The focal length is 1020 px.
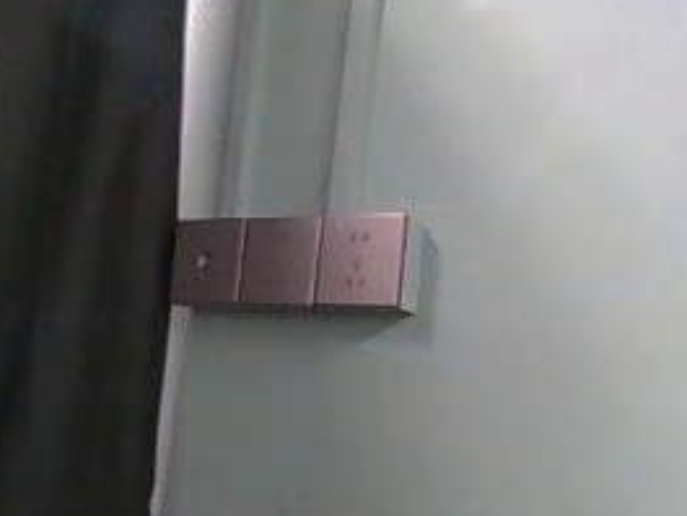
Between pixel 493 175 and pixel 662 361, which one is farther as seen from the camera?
pixel 493 175

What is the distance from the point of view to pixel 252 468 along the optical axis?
38.72 inches

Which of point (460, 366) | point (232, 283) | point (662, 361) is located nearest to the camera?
point (662, 361)

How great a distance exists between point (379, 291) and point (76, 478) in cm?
34.9

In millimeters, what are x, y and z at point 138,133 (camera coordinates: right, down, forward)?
(-207, -125, 1036)

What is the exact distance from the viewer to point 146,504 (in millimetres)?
1003

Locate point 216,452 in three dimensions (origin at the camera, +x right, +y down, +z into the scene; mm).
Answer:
(-127, 195, 1008)

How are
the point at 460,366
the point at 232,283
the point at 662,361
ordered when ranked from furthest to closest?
the point at 232,283 → the point at 460,366 → the point at 662,361

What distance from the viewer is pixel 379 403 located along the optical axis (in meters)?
0.929

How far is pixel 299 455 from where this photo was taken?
0.961m

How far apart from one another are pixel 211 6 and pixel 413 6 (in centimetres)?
24.1

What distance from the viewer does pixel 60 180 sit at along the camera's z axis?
3.219 ft

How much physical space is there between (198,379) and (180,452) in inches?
3.02

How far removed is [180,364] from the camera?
41.12 inches

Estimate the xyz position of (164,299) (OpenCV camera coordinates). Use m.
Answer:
(-0.180, 0.043, 1.025)

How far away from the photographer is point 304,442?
0.960m

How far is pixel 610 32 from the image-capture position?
884mm

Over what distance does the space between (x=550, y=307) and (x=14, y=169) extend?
505 mm

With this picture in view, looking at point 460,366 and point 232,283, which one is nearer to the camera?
point 460,366

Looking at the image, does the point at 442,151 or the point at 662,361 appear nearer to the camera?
the point at 662,361

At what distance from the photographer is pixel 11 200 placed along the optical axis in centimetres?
94.9

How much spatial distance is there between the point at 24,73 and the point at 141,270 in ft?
0.711

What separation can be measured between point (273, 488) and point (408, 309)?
0.221 m
